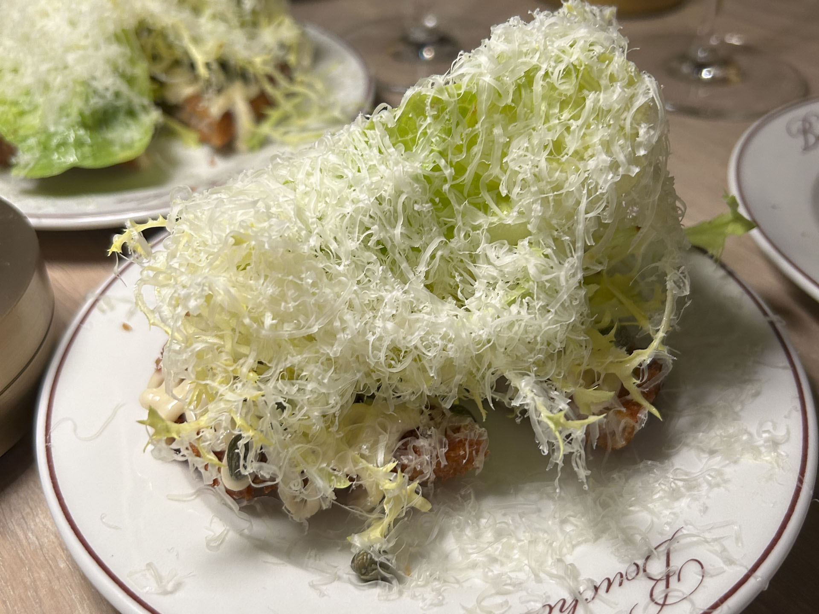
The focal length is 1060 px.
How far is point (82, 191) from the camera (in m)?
0.356
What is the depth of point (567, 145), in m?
0.248
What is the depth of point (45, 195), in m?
0.351
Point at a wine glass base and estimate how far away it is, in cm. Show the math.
Position in the image: (719, 79)
Edges: (629, 57), (804, 95)
Apparent span = sqrt((804 - 629)^2 + (95 - 57)^2) = 179 px
Actual span: about 7.5 cm
Depth = focal length * actual span / apparent span = 1060 * 7.5 / 179 = 44.4 cm
